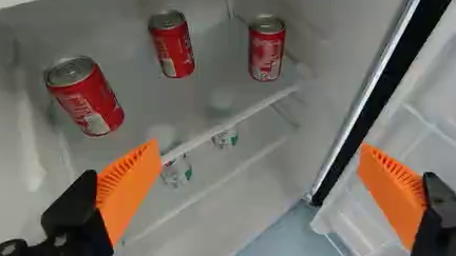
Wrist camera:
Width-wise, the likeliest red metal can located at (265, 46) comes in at 5.3 cm.
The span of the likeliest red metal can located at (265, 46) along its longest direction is 10.8 cm.
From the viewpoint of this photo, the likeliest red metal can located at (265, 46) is 38.4 cm away.
